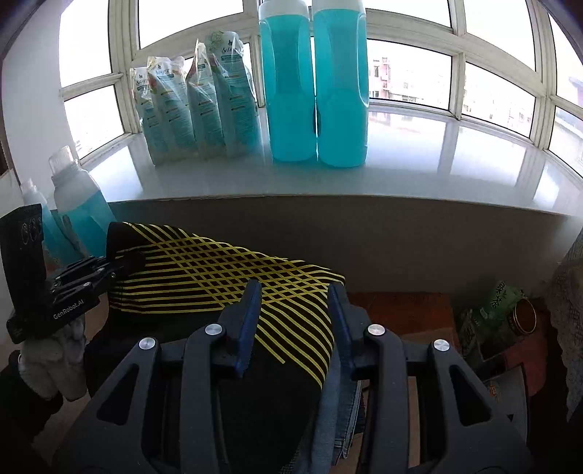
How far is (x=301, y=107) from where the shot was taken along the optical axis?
0.270 meters

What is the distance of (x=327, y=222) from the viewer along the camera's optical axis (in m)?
0.260

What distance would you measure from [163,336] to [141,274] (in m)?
0.070

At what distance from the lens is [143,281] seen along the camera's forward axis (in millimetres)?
191

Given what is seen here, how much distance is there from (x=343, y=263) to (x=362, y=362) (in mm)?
238

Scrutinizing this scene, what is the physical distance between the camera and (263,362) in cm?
13.9

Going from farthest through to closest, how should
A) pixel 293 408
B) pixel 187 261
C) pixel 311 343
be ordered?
pixel 187 261, pixel 311 343, pixel 293 408

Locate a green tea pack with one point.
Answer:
(488,310)

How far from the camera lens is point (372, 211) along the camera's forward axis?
0.242m

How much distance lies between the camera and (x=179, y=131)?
0.367 meters

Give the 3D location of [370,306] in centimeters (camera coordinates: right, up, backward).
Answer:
(12.1, -11.8, -32.0)

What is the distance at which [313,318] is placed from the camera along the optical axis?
167 millimetres

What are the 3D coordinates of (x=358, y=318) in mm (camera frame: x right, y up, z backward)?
(27, -36, -85)

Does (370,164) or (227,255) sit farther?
(370,164)

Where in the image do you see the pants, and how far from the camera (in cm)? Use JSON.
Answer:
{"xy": [204, 269], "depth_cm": 20.5}

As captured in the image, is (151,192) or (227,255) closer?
(227,255)

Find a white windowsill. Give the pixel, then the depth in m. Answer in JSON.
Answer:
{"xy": [400, 164], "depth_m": 0.291}

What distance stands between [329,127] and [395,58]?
81.7 centimetres

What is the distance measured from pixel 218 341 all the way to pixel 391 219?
230mm

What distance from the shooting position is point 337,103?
241mm
